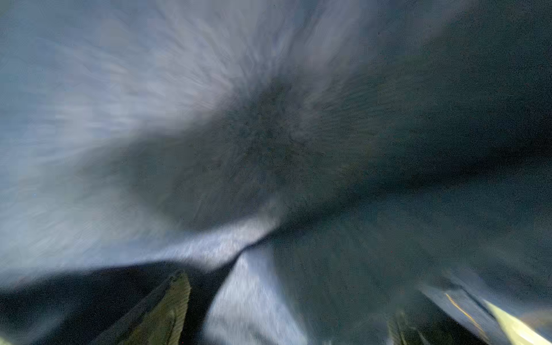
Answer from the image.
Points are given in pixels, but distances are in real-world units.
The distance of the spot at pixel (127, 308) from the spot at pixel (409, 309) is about 189 mm.
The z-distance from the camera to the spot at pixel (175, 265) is 152 mm.
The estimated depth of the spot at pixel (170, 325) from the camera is 85 mm.
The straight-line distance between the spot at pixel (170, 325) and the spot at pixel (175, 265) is 75 mm.
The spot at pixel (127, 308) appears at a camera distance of 149 mm.
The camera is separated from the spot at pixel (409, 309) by 77 mm.
